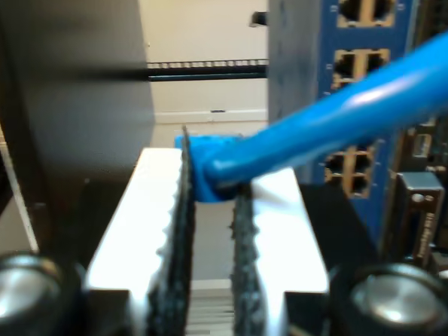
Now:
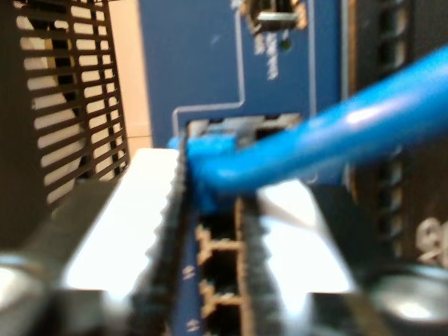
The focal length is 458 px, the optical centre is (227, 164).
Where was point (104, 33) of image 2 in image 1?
out of view
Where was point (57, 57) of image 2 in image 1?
out of view
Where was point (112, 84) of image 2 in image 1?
out of view
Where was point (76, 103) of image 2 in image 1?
out of view
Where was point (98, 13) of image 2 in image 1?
out of view
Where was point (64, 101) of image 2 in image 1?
out of view
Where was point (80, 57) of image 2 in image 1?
out of view
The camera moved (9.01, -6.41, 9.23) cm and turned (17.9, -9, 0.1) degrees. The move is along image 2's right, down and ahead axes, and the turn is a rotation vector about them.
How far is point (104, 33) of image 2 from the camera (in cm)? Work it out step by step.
In image 1: out of view, so can't triangulate
Depth by eye ≈ 48.0 cm
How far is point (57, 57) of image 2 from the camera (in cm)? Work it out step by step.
In image 1: out of view, so can't triangulate
Depth by eye ≈ 37.1 cm
